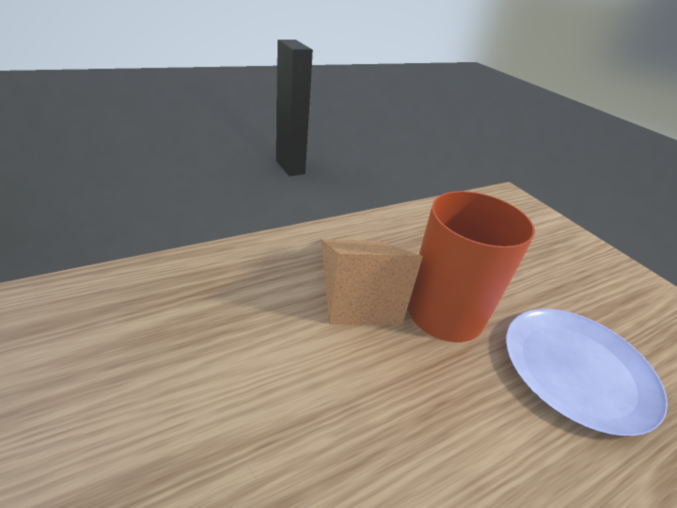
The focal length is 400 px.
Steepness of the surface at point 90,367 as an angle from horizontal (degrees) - 0°
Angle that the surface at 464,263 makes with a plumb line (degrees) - 1°
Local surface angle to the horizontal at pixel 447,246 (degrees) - 89°
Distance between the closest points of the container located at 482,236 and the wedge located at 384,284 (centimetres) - 0.8 cm
